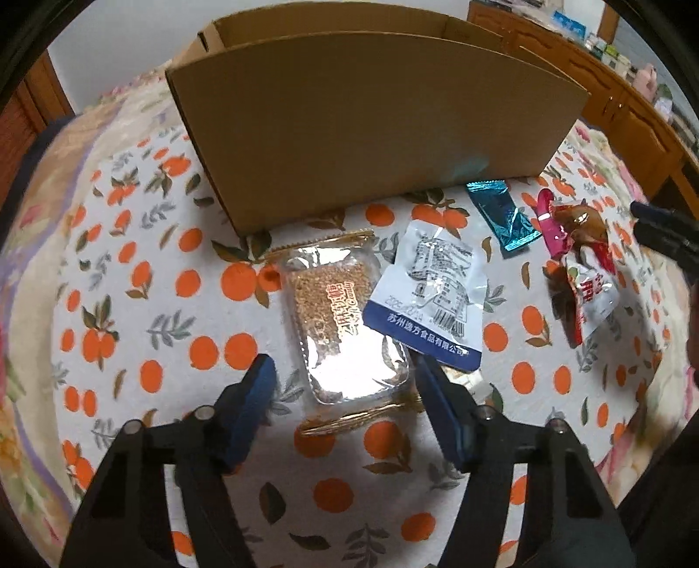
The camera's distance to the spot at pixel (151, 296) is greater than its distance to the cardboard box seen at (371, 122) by 3.3 cm.
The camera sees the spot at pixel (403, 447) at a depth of 12.3 cm.
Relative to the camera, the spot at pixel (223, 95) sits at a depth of 7.9 cm.
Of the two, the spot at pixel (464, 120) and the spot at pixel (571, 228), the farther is the spot at pixel (571, 228).
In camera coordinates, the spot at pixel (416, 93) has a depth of 10.5 cm.
